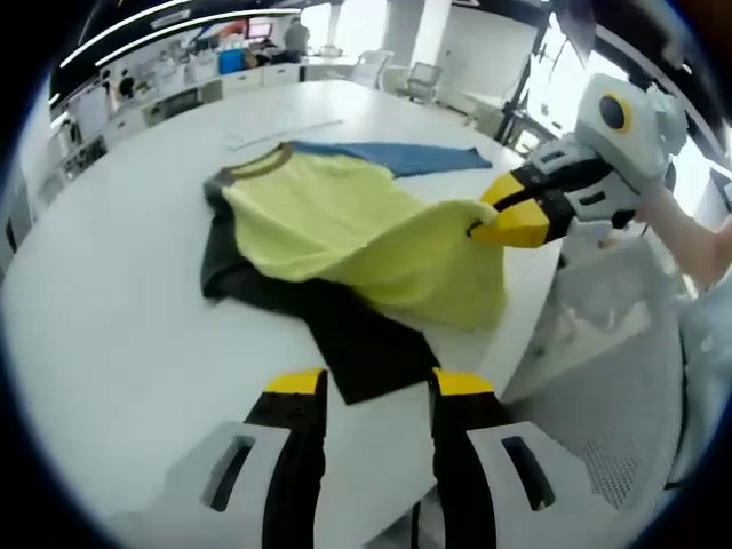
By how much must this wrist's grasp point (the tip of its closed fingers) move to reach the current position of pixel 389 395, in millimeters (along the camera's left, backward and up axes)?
(-13, -51, -50)

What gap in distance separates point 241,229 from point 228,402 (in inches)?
7.05

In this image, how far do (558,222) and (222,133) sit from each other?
2.118ft

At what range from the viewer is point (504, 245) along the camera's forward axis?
0.129 metres

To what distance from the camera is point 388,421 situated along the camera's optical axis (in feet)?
0.531

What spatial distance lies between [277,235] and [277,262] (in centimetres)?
3.6

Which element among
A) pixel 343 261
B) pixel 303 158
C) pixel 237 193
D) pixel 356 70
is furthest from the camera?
pixel 356 70

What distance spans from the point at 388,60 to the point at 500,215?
8.779ft

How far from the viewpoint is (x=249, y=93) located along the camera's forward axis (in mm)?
710

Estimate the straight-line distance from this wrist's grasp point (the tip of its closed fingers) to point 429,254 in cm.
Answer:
8.0

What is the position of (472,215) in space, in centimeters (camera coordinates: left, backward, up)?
(-5.6, -13.0, 3.1)

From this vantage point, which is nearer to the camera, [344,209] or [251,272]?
[251,272]

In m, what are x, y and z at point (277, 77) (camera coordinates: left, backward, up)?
(0.951, -1.655, 1.849)

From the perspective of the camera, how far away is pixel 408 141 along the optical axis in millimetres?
496

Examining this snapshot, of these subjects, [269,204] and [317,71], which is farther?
[317,71]

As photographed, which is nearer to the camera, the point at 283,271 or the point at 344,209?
the point at 283,271

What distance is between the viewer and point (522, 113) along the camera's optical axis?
0.621 metres

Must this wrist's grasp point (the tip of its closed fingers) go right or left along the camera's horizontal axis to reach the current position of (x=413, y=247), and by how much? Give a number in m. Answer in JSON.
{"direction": "right", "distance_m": 0.028}

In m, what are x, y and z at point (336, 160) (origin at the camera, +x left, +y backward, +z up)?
(0.065, -0.372, 0.179)

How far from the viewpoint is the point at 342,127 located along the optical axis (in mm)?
496

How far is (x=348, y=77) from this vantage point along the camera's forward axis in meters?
1.787

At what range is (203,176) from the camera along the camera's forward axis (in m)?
0.313

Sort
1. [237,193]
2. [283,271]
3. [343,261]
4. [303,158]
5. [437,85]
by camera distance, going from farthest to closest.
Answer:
[437,85]
[303,158]
[237,193]
[283,271]
[343,261]

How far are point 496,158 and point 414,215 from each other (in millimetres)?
582

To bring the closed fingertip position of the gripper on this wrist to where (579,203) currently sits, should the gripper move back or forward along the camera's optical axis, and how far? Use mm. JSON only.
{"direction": "back", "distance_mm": 19}

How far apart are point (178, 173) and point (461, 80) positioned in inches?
212.18

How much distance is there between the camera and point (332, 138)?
1.458 feet
